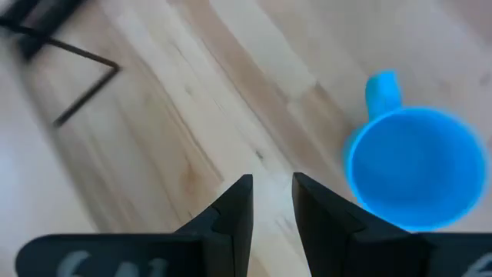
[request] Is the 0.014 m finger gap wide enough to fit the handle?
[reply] no
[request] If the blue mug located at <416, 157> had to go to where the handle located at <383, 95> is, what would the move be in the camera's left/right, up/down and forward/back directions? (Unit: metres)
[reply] left: 0.065 m / up: 0.050 m / back: 0.058 m
